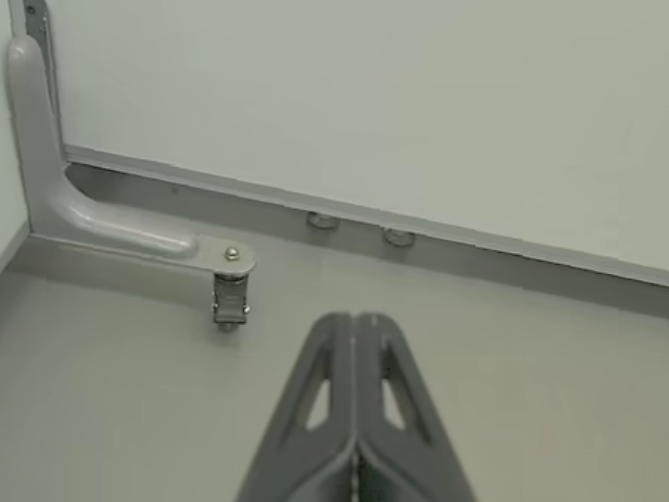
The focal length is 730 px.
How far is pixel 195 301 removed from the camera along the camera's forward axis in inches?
29.23

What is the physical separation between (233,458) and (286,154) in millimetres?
311

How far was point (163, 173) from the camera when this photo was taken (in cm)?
78.2

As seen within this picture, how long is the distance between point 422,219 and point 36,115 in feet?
1.280

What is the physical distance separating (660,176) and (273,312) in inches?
16.05

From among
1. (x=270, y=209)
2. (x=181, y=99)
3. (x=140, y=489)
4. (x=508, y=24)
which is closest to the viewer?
(x=140, y=489)

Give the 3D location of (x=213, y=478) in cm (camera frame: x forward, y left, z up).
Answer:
(59.2, 9.9, -18.9)

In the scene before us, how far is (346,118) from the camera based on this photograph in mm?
717

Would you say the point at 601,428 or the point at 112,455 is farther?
the point at 601,428

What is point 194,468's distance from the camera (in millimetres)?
597

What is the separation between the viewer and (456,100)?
0.693 meters

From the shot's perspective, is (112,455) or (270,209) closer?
(112,455)

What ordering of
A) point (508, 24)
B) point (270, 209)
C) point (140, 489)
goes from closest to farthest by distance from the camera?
1. point (140, 489)
2. point (508, 24)
3. point (270, 209)

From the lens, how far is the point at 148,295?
73.9 centimetres

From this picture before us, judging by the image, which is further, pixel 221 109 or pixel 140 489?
pixel 221 109

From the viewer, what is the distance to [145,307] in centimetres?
72.7

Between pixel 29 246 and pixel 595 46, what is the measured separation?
587 millimetres

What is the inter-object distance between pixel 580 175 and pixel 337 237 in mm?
281

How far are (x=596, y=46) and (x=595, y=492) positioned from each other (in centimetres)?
39.7

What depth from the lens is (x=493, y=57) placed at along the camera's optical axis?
26.18 inches

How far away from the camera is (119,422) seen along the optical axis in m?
0.620

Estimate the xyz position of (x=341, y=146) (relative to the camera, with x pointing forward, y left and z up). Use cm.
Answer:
(73.7, -0.9, 10.4)

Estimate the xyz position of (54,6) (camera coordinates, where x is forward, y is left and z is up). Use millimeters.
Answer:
(678, 256, 224)
